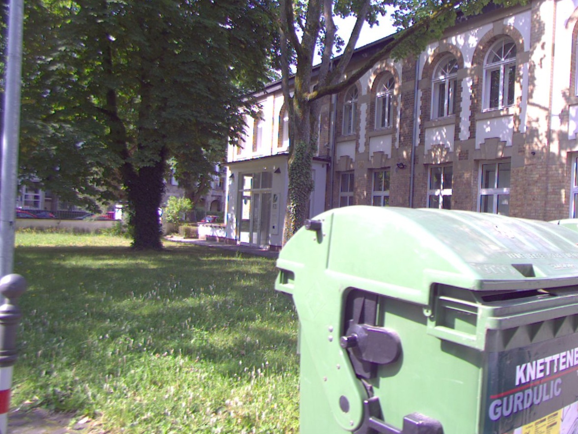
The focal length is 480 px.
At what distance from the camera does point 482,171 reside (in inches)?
559

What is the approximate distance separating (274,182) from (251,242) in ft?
20.7

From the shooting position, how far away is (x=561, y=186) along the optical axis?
12.0m

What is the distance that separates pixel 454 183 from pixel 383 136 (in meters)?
3.24

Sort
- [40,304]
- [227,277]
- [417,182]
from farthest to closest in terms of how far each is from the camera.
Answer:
1. [417,182]
2. [227,277]
3. [40,304]

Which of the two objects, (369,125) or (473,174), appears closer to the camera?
(473,174)

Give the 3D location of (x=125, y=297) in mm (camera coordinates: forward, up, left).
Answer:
(7882, -1195, 2469)

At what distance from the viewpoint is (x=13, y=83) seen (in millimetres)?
15717

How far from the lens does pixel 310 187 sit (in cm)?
1211

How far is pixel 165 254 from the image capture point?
54.6 feet

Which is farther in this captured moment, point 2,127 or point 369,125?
point 369,125

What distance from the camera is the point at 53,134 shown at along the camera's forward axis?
1467 centimetres

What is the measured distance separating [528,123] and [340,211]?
9.20 m

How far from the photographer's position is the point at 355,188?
20.6 meters

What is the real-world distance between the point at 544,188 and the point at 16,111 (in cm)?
1415

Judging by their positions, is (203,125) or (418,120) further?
(418,120)

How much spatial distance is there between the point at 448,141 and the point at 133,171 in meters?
9.69

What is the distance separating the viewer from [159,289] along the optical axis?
9.02 meters

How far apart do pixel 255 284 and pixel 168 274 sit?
2.72 meters

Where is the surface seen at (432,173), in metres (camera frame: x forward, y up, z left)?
(16.02, 1.43, -4.90)

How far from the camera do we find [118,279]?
10167 millimetres

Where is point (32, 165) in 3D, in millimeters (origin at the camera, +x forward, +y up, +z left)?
(14268, 1331, 6874)

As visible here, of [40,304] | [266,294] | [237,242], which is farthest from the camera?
[237,242]
